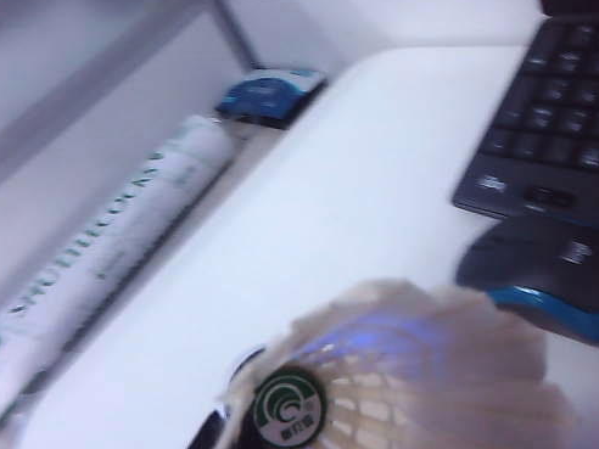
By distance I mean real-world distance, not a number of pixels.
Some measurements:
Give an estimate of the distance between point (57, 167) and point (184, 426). 37.9 cm
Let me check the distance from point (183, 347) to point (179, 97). 39.3 cm
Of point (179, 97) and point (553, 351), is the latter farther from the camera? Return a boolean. False
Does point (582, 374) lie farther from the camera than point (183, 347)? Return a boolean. False
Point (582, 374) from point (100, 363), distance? 32.3 cm
